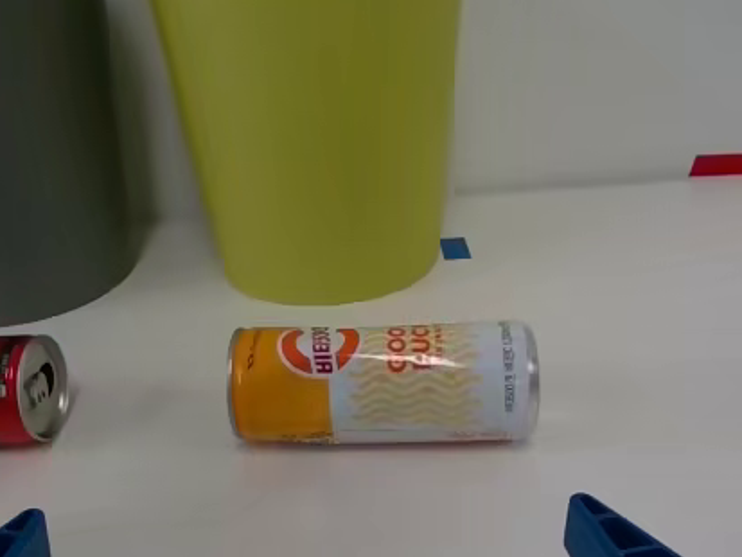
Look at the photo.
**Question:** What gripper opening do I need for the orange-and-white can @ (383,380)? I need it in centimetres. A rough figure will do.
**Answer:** About 5 cm

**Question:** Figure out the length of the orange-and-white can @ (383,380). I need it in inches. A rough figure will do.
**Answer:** About 5 in

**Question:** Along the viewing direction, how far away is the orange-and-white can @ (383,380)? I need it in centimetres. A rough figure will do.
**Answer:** About 30 cm

